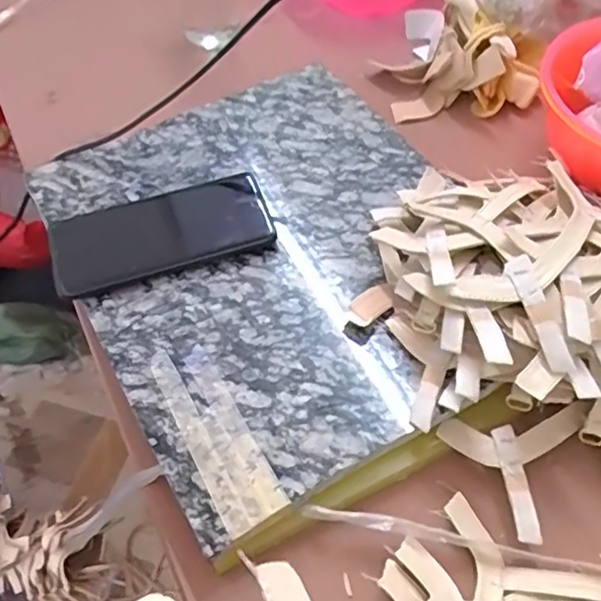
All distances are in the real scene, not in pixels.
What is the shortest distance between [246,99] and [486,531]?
400mm

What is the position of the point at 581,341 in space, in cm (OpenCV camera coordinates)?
(16.2, 2.4, 36.1)

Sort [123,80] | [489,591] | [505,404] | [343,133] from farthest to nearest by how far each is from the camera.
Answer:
[123,80] > [343,133] > [505,404] > [489,591]

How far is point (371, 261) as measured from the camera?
0.463 meters

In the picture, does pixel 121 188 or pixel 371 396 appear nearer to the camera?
pixel 371 396

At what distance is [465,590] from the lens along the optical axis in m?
0.359

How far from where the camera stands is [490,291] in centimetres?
38.3

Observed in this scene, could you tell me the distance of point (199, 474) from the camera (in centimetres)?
37.3

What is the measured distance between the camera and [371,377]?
40.9cm

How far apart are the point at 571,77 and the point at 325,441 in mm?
375

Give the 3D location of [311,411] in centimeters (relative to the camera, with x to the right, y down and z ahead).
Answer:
(0.7, 7.0, 39.4)

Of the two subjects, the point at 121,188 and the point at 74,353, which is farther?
the point at 74,353

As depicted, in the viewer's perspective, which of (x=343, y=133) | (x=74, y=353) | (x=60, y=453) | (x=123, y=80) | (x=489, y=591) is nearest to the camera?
(x=489, y=591)

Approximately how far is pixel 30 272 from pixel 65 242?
2.524 ft

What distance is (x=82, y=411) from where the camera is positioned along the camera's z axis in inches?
45.63

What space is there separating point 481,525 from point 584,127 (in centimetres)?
31.9

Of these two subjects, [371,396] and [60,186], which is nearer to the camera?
[371,396]

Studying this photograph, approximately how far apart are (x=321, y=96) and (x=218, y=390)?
0.985 ft

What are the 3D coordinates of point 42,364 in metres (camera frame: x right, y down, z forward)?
(-0.511, 0.128, 1.239)

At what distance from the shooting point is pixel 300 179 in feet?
1.685

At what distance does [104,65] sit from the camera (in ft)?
2.990

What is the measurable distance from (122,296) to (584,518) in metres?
0.338

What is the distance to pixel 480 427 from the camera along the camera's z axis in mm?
399
